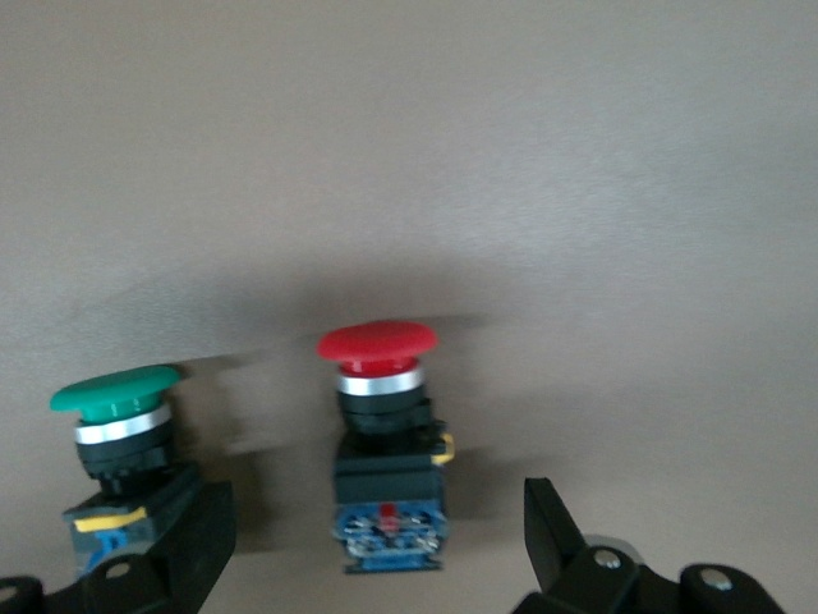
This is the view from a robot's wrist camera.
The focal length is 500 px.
Operator: To push the green-capped button at pixel (120, 395) toward the red cap at pixel (381, 348), should I put my hand on the right or left side of the green-capped button at pixel (120, 395), as seen from the camera?
Robot: Left.
Operator: Loading items starting from the right side of the image, is the red cap at pixel (381, 348) loaded before or after the green-capped button at pixel (120, 395)?
Robot: Before.
